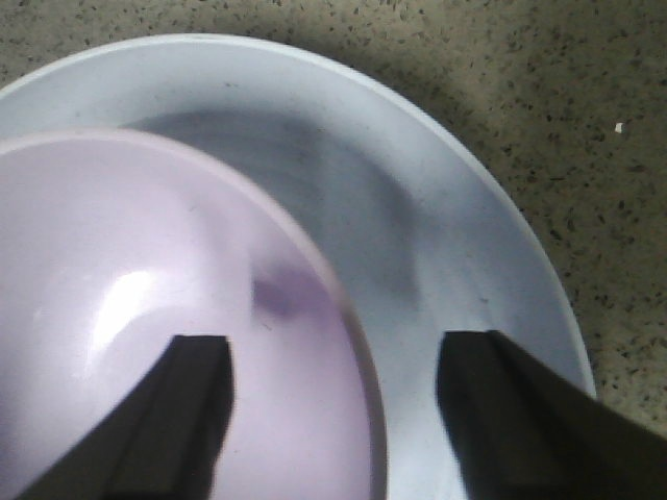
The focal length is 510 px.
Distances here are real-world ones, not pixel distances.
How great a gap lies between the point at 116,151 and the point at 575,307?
0.423ft

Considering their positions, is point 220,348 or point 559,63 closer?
point 220,348

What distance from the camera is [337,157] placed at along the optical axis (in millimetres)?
153

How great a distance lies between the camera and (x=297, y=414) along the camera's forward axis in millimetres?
144

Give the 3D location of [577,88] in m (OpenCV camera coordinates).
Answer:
(0.075, -0.044, 0.159)

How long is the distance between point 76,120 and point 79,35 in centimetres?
5.3

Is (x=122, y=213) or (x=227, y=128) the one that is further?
(x=227, y=128)

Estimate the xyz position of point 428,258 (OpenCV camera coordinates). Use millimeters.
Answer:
(28, 8, 148)

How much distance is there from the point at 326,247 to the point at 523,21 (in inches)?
3.74

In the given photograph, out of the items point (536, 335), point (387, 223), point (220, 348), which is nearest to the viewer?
point (220, 348)

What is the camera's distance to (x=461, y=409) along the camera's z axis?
93 millimetres

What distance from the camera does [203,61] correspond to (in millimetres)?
150

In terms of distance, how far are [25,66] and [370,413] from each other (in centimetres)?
18.1

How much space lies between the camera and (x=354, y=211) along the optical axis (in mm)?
156

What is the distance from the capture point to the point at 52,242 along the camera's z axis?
140 millimetres

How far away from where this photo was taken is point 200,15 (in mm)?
184

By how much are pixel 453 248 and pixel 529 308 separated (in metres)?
0.025

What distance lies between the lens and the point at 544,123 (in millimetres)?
159

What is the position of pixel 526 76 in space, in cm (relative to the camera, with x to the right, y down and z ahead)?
(6.1, -4.9, 16.2)

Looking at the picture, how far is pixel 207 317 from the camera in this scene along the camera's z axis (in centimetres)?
15.5

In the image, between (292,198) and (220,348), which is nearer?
(220,348)

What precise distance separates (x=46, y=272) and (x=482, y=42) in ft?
0.484

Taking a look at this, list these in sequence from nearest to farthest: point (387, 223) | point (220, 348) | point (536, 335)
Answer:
1. point (220, 348)
2. point (536, 335)
3. point (387, 223)
